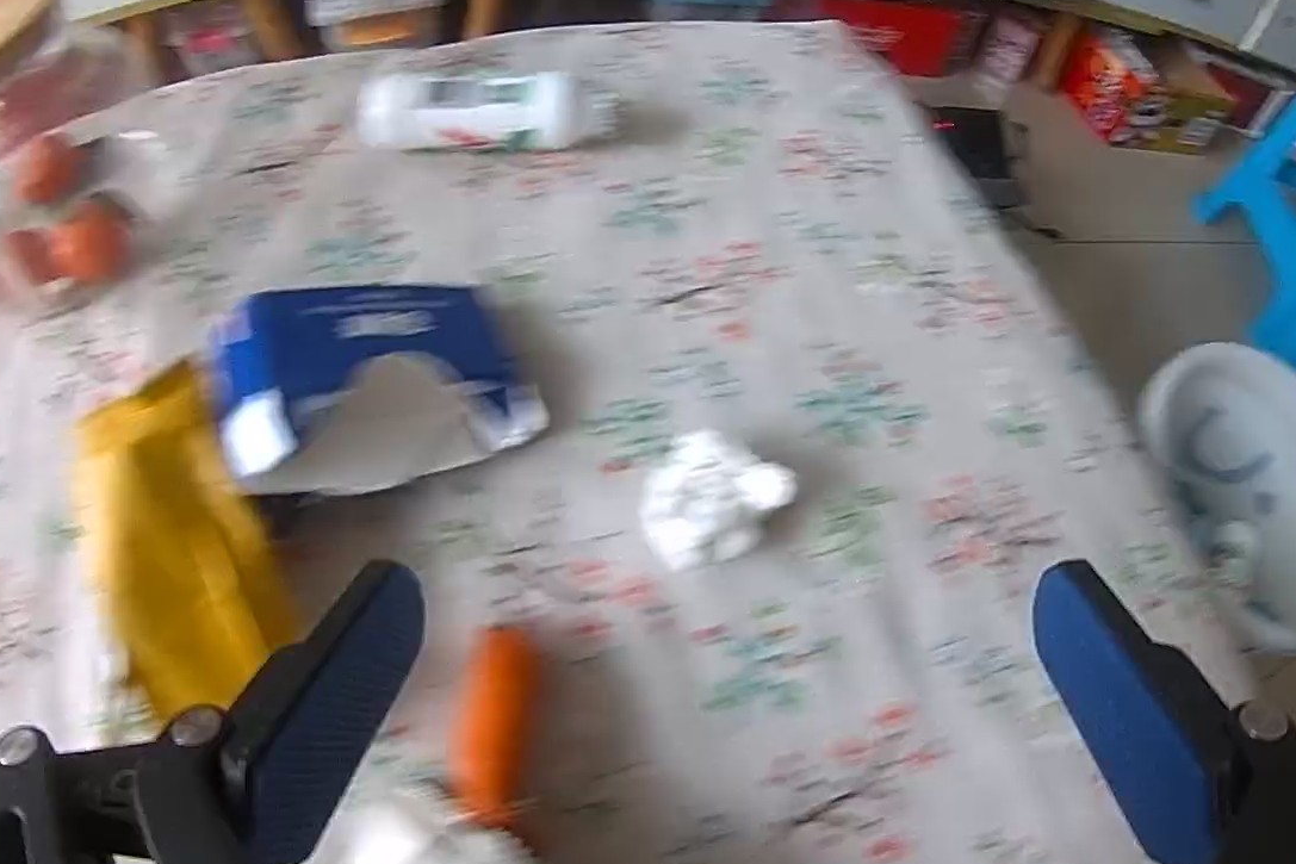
(1) Which is narrower in reality: the torn blue carton near column 345, row 391 or the white tissue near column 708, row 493?
Solution: The white tissue.
(2) Answer right or left: where is the white bottle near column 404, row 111 relative to the white tissue in the photo?
Solution: Left.
(3) Which horizontal direction in the frame leads the torn blue carton near column 345, row 391 to the white tissue?
Solution: Right.
(4) In image coordinates, must the white bottle move up or down to reach the torn blue carton near column 345, row 391?
Solution: Down.
(5) Given that the yellow snack wrapper won't move, must the white tissue go left or right to reach it?
Solution: Left.
